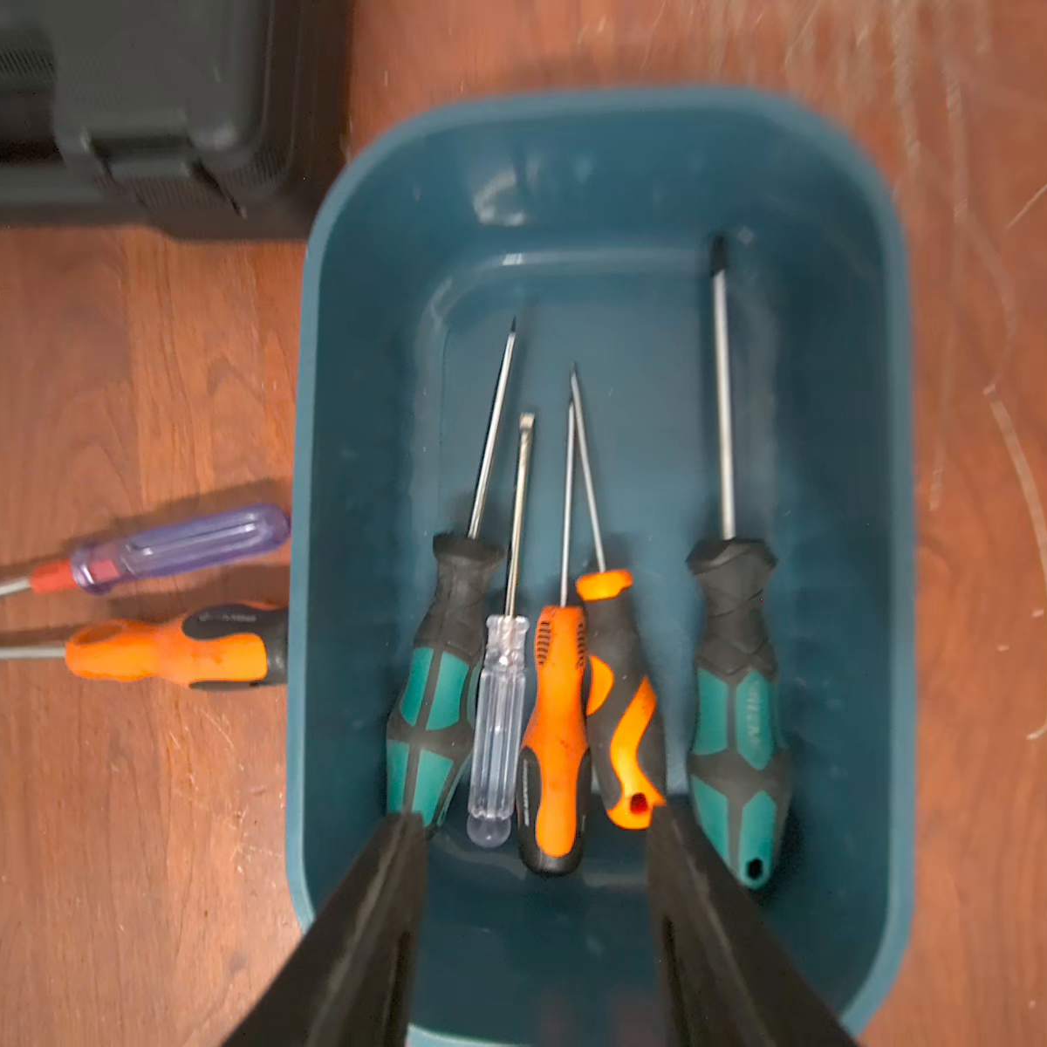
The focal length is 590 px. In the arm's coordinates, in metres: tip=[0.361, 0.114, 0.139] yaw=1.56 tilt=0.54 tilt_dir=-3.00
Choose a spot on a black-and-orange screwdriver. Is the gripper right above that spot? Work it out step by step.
Black-and-orange screwdriver: at (624, 714)
Where the gripper would land: (580, 697)
Gap right in the picture ≈ 0.015 m
Gap up in the picture ≈ -0.003 m
Picture right, in the arm's axes = (cos(yaw), sin(yaw)) = (cos(1.56), sin(1.56)) = (0.011, 1.000)
Picture up, in the arm's axes = (-sin(yaw), cos(yaw)) = (-1.000, 0.011)
Move = gap right · picture right + gap up · picture up = 0.015 · (0.011, 1.000) + (-0.003) · (-1.000, 0.011) = (0.003, 0.015) m
New position = tip + move = (0.361, 0.114) + (0.003, 0.015) = (0.364, 0.129) m
Distance to move = √(0.003² + 0.015²) = 0.015 m
Lined up (within 0.02 m)? 0.015 < 0.02, so yes
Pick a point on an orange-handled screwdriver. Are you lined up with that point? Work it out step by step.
Orange-handled screwdriver: at (216, 648)
Where the gripper would land: (580, 697)
Gap right in the picture ≈ -0.128 m
Gap up in the picture ≈ 0.015 m
Picture right, in the arm's axes = (cos(yaw), sin(yaw)) = (cos(1.56), sin(1.56)) = (0.011, 1.000)
Picture up, in the arm's axes = (-sin(yaw), cos(yaw)) = (-1.000, 0.011)
Move = gap right · picture right + gap up · picture up = -0.128 · (0.011, 1.000) + 0.015 · (-1.000, 0.011) = (-0.016, -0.128) m
New position = tip + move = (0.361, 0.114) + (-0.016, -0.128) = (0.345, -0.014) m
Distance to move = √((-0.016)² + (-0.128)²) = 0.129 m
Lined up (within 0.02 m)? 0.129 ≥ 0.02, so no
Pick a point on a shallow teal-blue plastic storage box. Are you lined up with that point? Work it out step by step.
Shallow teal-blue plastic storage box: at (548, 208)
Where the gripper would land: (580, 697)
Gap right in the picture ≈ -0.011 m
Gap up in the picture ≈ 0.157 m
Picture right, in the arm's axes = (cos(yaw), sin(yaw)) = (cos(1.56), sin(1.56)) = (0.011, 1.000)
Picture up, in the arm's axes = (-sin(yaw), cos(yaw)) = (-1.000, 0.011)
Move = gap right · picture right + gap up · picture up = -0.011 · (0.011, 1.000) + 0.157 · (-1.000, 0.011) = (-0.157, -0.009) m
New position = tip + move = (0.361, 0.114) + (-0.157, -0.009) = (0.204, 0.105) m
Distance to move = √((-0.157)² + (-0.009)²) = 0.157 m
Lined up (within 0.02 m)? 0.157 ≥ 0.02, so no
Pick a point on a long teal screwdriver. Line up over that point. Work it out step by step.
Long teal screwdriver: at (740, 757)
Where the gripper would land: (580, 697)
Gap right in the picture ≈ 0.051 m
Gap up in the picture ≈ -0.012 m
Picture right, in the arm's axes = (cos(yaw), sin(yaw)) = (cos(1.56), sin(1.56)) = (0.011, 1.000)
Picture up, in the arm's axes = (-sin(yaw), cos(yaw)) = (-1.000, 0.011)
Move = gap right · picture right + gap up · picture up = 0.051 · (0.011, 1.000) + (-0.012) · (-1.000, 0.011) = (0.013, 0.051) m
New position = tip + move = (0.361, 0.114) + (0.013, 0.051) = (0.374, 0.165) m
Distance to move = √(0.013² + 0.051²) = 0.053 m
Lined up already (within 0.02 m)? 0.053 ≥ 0.02, so no
